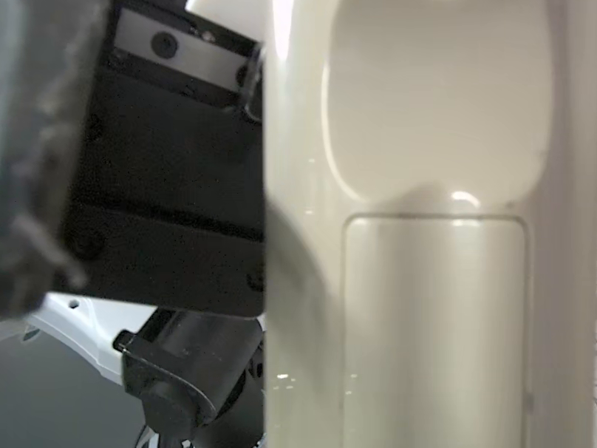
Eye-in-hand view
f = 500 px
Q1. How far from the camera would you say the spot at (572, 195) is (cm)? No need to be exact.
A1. ~6 cm

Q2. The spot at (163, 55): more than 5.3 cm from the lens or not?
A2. Yes

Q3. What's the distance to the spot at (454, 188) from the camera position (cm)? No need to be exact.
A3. ~6 cm

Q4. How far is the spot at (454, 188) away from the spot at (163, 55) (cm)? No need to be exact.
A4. ~9 cm

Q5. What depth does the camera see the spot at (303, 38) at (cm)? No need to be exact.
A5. ~7 cm

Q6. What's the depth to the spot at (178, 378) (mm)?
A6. ~350 mm

